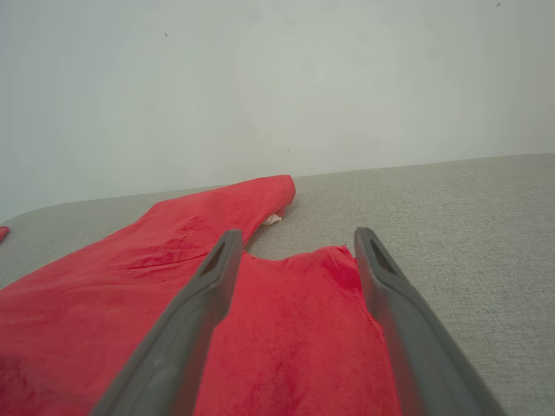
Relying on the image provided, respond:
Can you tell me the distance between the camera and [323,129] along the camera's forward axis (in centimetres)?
58.4

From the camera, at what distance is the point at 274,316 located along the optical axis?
0.201m

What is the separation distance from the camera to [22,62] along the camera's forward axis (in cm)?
66.2

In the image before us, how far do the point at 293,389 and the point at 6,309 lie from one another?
0.209 metres

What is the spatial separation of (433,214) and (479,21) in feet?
1.318

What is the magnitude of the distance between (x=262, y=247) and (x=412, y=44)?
0.456m

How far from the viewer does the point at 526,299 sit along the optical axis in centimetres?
17.2

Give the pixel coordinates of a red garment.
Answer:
(169, 289)

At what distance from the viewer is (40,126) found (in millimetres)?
726

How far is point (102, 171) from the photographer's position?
2.446ft

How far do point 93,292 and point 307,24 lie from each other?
519mm

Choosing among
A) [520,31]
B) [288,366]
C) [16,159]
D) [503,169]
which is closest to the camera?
[288,366]

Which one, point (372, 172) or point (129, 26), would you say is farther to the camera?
point (129, 26)

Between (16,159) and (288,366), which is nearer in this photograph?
(288,366)

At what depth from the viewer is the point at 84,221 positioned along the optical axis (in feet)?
1.502

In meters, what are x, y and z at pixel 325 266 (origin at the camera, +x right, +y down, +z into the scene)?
(0.040, 0.048, 0.228)

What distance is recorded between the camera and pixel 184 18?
55.5cm

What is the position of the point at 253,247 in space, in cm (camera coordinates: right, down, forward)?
(-2.4, 4.0, 29.0)
